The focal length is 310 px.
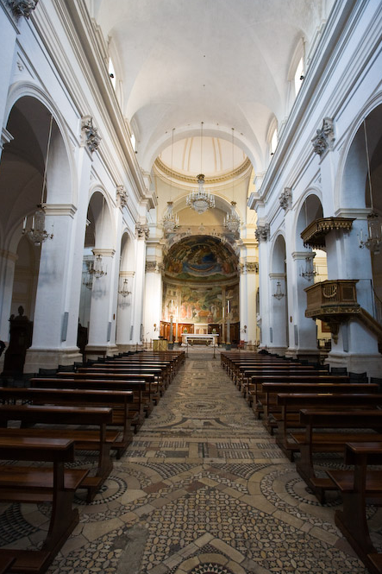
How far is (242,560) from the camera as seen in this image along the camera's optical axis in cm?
182

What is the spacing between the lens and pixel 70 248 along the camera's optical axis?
7.59 metres

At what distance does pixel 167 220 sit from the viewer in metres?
19.4

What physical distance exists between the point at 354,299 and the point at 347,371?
5.26 feet

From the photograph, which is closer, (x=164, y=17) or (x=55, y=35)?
(x=55, y=35)

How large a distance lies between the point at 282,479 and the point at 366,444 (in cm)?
117

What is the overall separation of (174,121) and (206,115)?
5.67 ft

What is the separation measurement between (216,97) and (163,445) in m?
15.8

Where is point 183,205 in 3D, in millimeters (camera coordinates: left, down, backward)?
(611, -6631, -25508)

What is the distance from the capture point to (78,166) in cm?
814

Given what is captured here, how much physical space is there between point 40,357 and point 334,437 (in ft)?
19.9

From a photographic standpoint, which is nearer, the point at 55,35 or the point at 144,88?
the point at 55,35

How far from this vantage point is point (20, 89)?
5.53 meters

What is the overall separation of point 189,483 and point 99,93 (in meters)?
10.3

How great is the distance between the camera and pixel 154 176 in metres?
23.7

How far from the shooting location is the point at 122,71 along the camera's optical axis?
1208 centimetres

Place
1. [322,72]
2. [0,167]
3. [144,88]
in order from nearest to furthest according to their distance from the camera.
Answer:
[322,72] → [0,167] → [144,88]

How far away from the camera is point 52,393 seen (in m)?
3.48

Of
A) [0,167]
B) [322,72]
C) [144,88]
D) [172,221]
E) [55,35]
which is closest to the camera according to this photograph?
[55,35]

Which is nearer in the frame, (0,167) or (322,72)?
(322,72)

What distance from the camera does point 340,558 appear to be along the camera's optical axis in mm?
1818

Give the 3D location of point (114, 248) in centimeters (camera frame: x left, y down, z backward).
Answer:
(284, -144, -1162)

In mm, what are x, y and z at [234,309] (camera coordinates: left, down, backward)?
(-3924, 2036, -27918)
